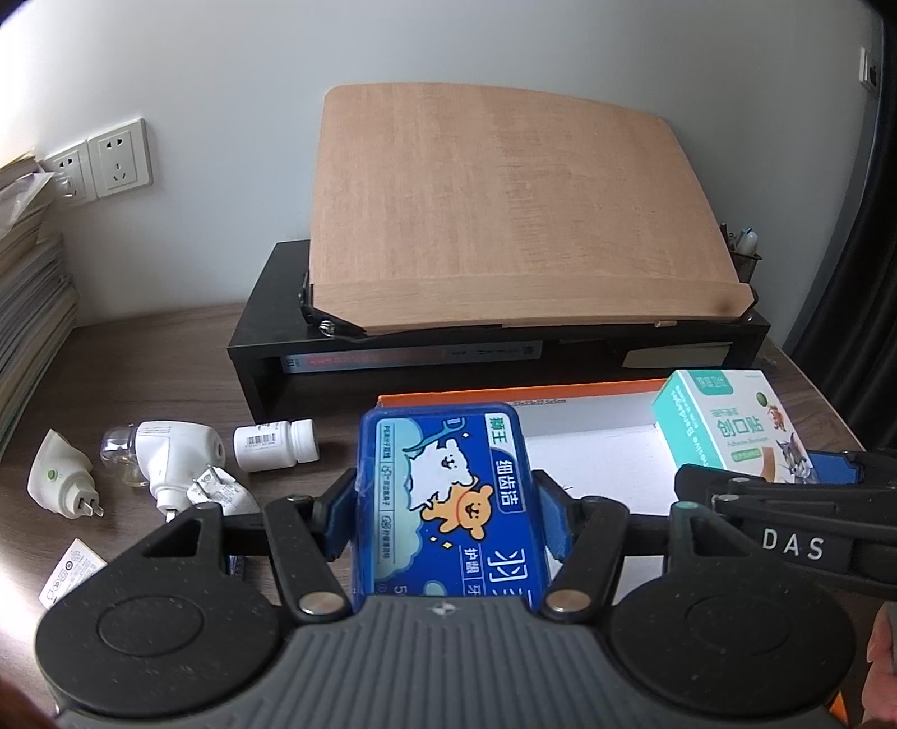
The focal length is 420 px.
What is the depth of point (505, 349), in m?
0.365
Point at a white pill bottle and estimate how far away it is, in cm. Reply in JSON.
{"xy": [281, 444], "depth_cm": 25.6}
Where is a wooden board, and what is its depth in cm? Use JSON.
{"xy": [462, 203], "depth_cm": 29.9}
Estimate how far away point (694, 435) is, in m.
0.158
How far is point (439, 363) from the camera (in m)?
0.363
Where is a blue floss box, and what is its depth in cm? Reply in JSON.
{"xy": [447, 510], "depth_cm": 11.9}
